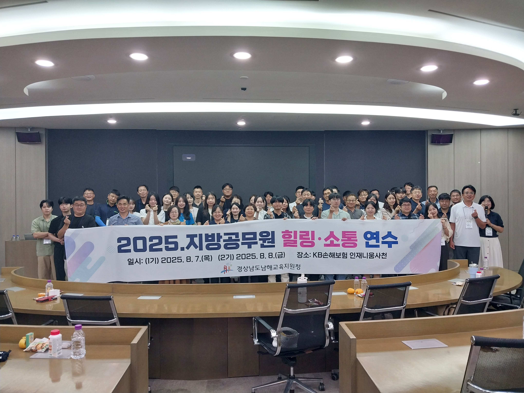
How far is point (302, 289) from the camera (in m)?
3.44
